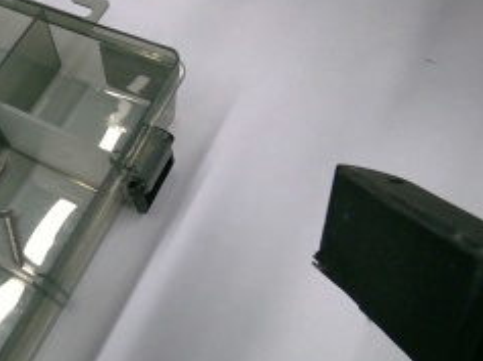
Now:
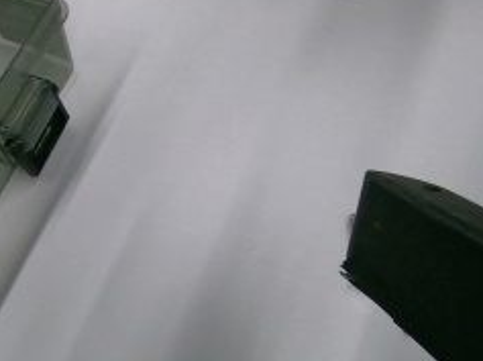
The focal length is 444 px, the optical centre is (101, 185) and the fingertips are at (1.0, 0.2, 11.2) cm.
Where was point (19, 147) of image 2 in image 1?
[141, 189]
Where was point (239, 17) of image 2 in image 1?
[326, 76]
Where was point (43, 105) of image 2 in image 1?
[164, 152]
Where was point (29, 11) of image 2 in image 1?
[145, 67]
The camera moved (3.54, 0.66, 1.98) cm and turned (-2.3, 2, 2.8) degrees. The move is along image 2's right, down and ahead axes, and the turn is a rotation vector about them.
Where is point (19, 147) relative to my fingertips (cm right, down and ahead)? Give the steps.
Same point in image 1: (141, 189)
Lens distortion: small
Without the rotation = (141, 189) rotated by (2.3, -2, -2.8) degrees = (125, 170)
Parallax in x = 125 - 19 = 106 px
Pixels from centre = 125 - 101 = 24 px
Depth = (focal length × move right - pixels from centre × move ahead) / parallax = (444 × 3.54 - 24 × 1.98) / 106 = (1571.76 - 47.52) / 106 = 1524.24 / 106 = 14.4 cm
Right of the camera = (x - centre x) × depth / focal length = (19 - 101) × 14.4 / 444 = -2.7 cm
Down from the camera = (y - centre y) × depth / focal length = (147 - 185) × 14.4 / 444 = -1.2 cm
From the fingertips = (right, down, depth) - fingertips = (-2.7, -1.2, 14.4) - (1.0, 0.2, 11.2) = (-3.7, -1.4, 3.2) cm
Between the fingers? no
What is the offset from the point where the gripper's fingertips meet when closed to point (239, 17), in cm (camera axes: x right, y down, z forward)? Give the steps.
Same point in image 1: (326, 76)
Lens distortion: small
Without the rotation = (326, 76) rotated by (2.3, -2, -2.8) degrees = (303, 48)
Parallax in x = 303 - 239 = 64 px
Pixels from centre = 303 - 101 = 202 px
Depth = (focal length × move right - pixels from centre × move ahead) / parallax = (444 × 3.54 - 202 × 1.98) / 64 = (1571.76 - 399.96) / 64 = 1171.8 / 64 = 18.3 cm
Right of the camera = (x - centre x) × depth / focal length = (239 - 101) × 18.3 / 444 = 5.7 cm
Down from the camera = (y - centre y) × depth / focal length = (17 - 185) × 18.3 / 444 = -6.9 cm
From the fingertips = (right, down, depth) - fingertips = (5.7, -6.9, 18.3) - (1.0, 0.2, 11.2) = (4.7, -7.1, 7.1) cm
Between the fingers? no
